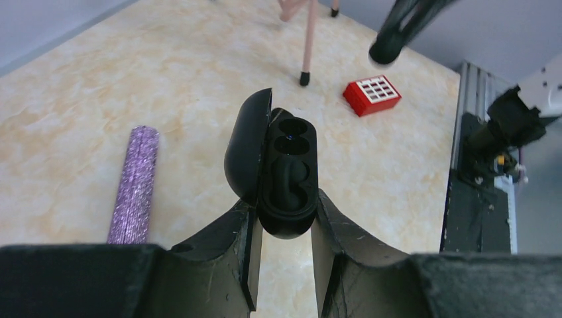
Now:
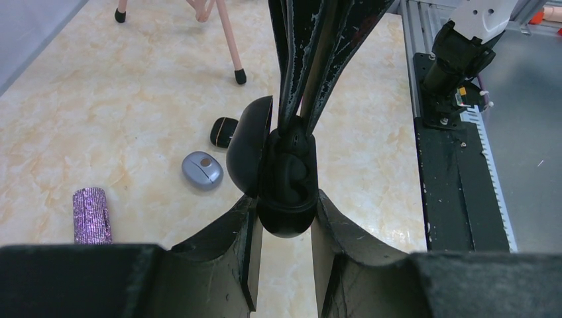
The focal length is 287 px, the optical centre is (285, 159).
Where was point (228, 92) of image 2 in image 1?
[289, 88]
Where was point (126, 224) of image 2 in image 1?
[169, 171]
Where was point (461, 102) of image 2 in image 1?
[497, 170]
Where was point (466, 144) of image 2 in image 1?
[494, 208]
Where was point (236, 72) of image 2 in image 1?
[303, 74]
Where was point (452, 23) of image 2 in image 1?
[517, 89]
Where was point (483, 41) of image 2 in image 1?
[541, 114]
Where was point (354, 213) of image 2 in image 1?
[375, 234]
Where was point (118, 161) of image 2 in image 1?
[176, 114]
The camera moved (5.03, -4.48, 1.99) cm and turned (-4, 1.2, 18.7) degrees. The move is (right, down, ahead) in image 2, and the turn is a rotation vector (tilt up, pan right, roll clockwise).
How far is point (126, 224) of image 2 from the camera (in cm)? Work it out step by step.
Same point in image 1: (169, 171)
Lens distortion: small
Without the rotation = (169, 171) rotated by (4, -1.2, -18.7) degrees = (169, 189)
Parallax in x = 169 − 126 = 43 px
Pixels from centre = 169 − 285 = -116 px
Depth = (focal length × move right − pixels from centre × move ahead) / parallax = (287 × 5.03 − (-116) × 1.99) / 43 = (1443.61 − (-230.84)) / 43 = 1674.45 / 43 = 38.9 cm
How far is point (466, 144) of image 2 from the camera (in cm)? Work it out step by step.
Same point in image 1: (494, 208)
Lens distortion: small
Without the rotation = (494, 208) rotated by (4, -1.2, -18.7) degrees = (486, 120)
Parallax in y = 120 − 144 = -24 px
Pixels from centre = 120 − 159 = -39 px
Depth = (focal length × move down − pixels from centre × move ahead) / parallax = (287 × (-4.48) − (-39) × 1.99) / (-24) = (-1285.76 − (-77.61)) / (-24) = -1208.15 / (-24) = 50.3 cm
